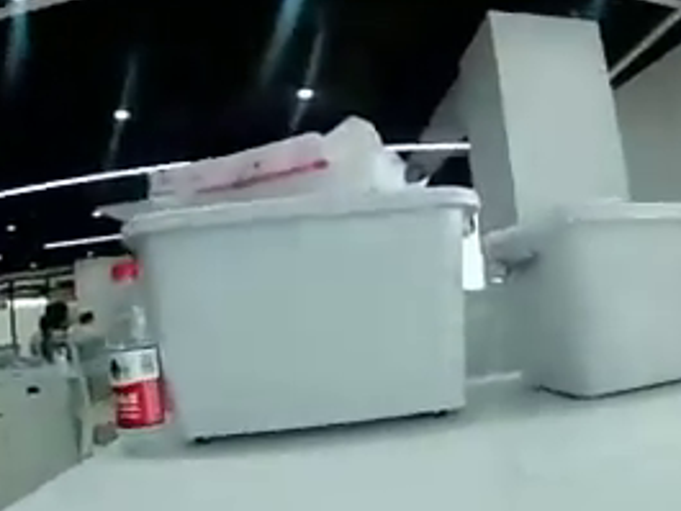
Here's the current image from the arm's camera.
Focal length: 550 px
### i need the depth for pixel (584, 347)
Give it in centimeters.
About 59.5 cm.

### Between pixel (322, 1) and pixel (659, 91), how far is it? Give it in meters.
About 2.507 m, straight-line.

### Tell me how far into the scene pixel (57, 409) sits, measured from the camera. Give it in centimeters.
Estimated at 222.9 cm.

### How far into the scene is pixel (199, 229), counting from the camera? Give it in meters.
Approximately 0.606 m.

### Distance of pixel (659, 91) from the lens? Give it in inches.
135.2 in, roughly.

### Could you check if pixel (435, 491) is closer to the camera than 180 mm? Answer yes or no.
no

